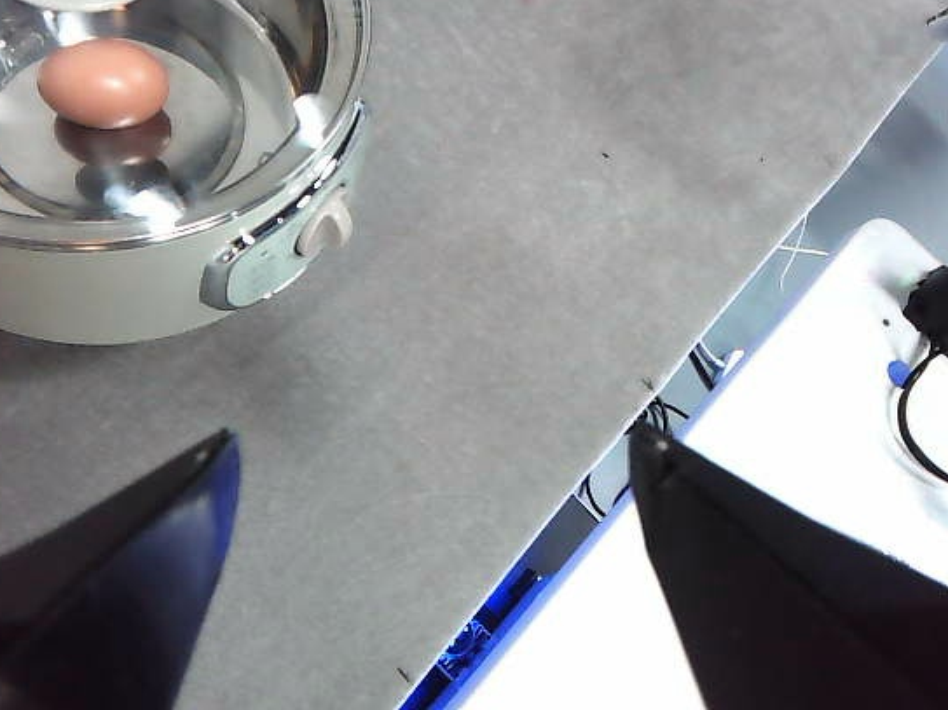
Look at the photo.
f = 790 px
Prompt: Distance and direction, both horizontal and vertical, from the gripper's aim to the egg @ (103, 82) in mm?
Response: It needs 156 mm left and 33 mm up.

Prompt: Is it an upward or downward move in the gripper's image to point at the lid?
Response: Go up.

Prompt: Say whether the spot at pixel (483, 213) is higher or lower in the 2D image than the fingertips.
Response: In the 2D image, the spot at pixel (483, 213) appears higher than the fingertips.

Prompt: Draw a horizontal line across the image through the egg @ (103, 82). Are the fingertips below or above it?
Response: In the image, the fingertips are below the egg @ (103, 82).

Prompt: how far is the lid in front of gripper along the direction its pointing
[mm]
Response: Close to 352 mm.

